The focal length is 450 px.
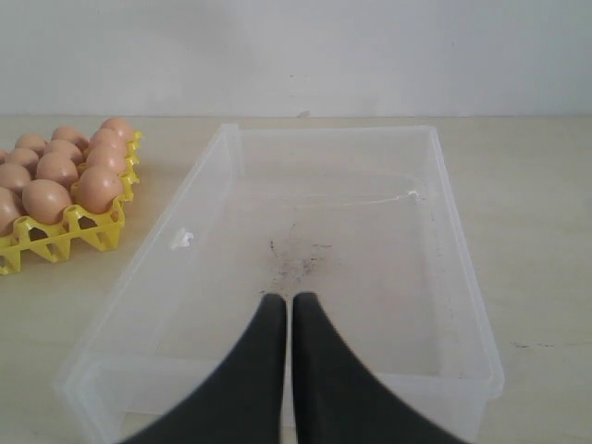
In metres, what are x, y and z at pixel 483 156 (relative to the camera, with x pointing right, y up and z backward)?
(0.225, 0.054, -0.545)

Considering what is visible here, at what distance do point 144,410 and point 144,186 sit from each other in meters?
0.330

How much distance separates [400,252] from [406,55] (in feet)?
1.031

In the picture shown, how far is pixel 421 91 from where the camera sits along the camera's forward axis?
2.074 ft

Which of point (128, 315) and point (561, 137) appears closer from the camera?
point (128, 315)

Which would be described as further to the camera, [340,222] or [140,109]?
[140,109]

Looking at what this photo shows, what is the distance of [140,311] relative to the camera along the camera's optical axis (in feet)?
1.118

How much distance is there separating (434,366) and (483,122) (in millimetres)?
414

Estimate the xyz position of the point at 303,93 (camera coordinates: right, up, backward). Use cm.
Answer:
(1.4, 16.2, -68.2)

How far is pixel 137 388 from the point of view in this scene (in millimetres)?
287

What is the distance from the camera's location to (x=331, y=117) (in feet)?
2.273

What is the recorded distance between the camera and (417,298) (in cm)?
36.5

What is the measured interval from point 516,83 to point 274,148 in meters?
0.328

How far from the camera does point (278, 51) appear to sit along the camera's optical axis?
65.2 cm

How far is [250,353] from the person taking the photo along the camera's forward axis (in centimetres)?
8.6

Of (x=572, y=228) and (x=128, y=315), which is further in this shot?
(x=572, y=228)

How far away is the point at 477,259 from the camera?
396 mm
